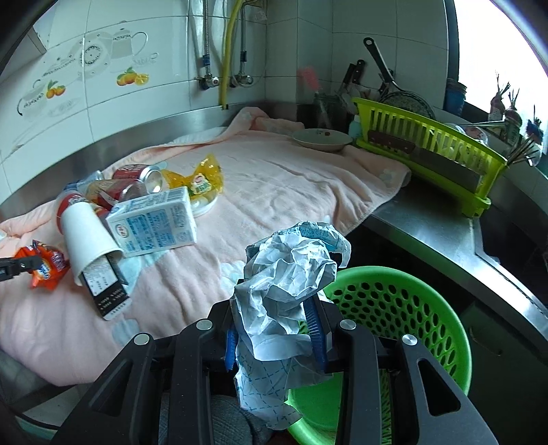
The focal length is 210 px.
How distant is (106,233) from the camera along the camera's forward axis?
0.185 m

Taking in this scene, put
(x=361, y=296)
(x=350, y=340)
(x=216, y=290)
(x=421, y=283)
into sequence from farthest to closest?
1. (x=361, y=296)
2. (x=421, y=283)
3. (x=216, y=290)
4. (x=350, y=340)

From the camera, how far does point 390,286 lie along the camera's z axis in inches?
10.88

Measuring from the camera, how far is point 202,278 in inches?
8.56

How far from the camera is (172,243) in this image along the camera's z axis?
24.2cm

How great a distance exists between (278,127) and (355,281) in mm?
596

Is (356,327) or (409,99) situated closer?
(356,327)

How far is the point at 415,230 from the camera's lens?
0.301 metres

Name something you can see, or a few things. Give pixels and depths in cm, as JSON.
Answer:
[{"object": "yellow-green dish rack", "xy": [427, 157], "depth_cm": 35.6}, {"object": "towel", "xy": [274, 185], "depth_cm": 37.7}, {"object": "carton", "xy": [154, 223], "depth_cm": 21.8}]

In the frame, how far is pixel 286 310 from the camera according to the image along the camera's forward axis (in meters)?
0.098

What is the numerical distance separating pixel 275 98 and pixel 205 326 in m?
0.835

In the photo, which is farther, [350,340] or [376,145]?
[376,145]

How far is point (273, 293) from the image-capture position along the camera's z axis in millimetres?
90

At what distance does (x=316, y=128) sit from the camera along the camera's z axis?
64.5cm

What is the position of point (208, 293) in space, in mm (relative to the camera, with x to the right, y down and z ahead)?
(-69, 65, 212)

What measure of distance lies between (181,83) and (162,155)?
24.9 cm

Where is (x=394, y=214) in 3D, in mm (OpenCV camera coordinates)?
(218, -33, 333)
